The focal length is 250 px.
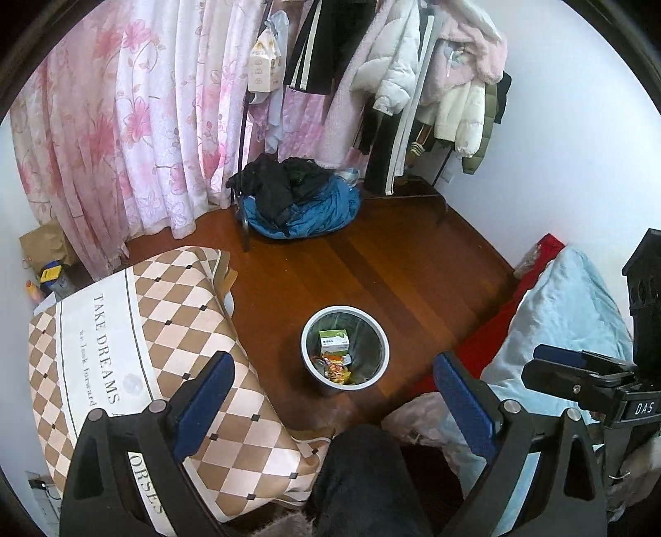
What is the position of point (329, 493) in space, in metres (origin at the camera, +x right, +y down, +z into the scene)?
(-0.004, 0.357, 0.319)

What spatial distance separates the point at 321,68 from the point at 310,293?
925 millimetres

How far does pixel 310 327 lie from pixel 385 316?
0.505m

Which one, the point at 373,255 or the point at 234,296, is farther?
the point at 373,255

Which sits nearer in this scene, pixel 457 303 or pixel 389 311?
pixel 389 311

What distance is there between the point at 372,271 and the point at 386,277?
0.252ft

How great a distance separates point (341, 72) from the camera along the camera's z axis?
0.740 meters

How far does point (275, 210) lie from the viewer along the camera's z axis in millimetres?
1034

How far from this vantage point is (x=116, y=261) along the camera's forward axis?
0.884 m

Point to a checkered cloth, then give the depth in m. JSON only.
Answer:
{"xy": [123, 351], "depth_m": 0.358}

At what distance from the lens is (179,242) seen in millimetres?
1090

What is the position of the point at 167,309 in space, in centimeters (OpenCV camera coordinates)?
(-33.7, 5.7, 44.1)

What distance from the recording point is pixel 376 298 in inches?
45.07

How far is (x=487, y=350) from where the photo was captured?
69.4 cm

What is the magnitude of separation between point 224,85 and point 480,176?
1.681 meters

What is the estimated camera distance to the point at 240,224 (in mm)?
1246

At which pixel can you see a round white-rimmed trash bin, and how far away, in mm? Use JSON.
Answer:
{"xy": [385, 348], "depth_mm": 692}

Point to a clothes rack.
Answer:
[244,138]

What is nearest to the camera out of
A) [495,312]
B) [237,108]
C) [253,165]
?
[237,108]

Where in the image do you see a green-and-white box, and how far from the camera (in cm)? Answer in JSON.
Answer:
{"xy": [334, 340], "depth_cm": 76.1}

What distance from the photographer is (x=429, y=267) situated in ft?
4.503
